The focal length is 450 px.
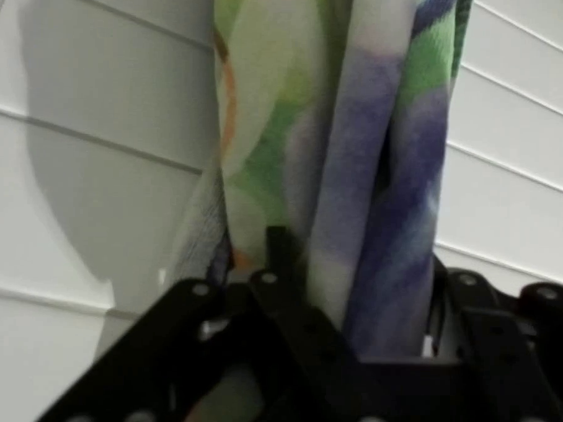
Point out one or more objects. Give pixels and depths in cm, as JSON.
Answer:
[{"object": "patterned towel", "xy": [343, 163], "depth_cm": 13.4}]

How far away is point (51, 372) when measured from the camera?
0.171 m

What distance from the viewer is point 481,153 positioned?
0.323m

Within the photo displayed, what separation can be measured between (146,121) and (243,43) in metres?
0.079

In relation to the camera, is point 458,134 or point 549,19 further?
point 549,19

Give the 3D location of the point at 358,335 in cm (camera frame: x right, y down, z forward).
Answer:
(2.2, 3.6, 13.4)

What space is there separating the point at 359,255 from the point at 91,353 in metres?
0.116

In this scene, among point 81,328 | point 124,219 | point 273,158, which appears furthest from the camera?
point 124,219

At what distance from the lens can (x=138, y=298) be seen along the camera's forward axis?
19.3 cm

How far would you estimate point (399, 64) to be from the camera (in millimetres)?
134

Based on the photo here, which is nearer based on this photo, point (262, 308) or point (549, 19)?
point (262, 308)

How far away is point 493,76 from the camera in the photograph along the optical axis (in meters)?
0.358

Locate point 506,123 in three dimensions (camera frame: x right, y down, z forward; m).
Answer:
(0.167, -0.066, 0.347)

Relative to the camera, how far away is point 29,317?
0.566ft

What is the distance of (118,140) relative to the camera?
209mm

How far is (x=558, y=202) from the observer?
346 mm

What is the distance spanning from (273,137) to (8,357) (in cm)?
12.8

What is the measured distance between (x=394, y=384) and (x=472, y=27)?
352mm
